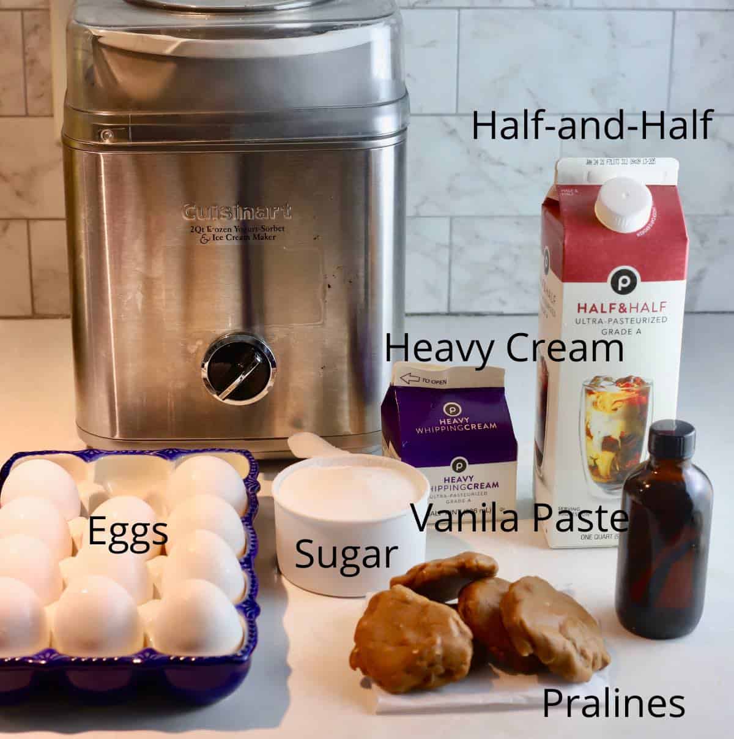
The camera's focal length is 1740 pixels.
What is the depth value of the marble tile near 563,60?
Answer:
~142.0 centimeters
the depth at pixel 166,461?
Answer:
~104.8 centimeters
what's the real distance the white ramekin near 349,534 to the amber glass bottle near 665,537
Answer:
~17.1 centimeters
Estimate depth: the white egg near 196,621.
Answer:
~84.6 centimeters
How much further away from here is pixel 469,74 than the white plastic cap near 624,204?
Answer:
~46.3 centimeters
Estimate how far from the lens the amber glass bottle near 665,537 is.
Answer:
~91.5 centimeters
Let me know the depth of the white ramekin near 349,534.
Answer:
~95.5 centimeters
